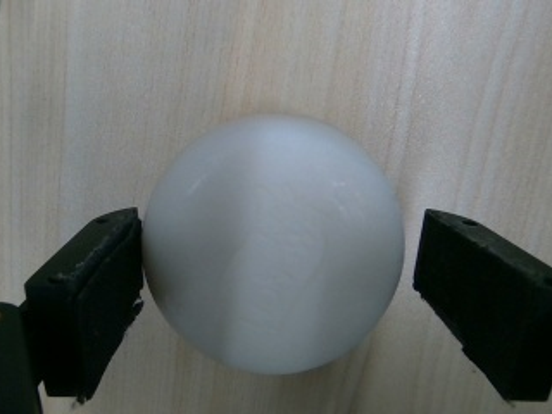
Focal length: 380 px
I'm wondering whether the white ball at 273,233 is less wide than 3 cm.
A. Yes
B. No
B
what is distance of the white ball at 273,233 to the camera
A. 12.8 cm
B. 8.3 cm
B
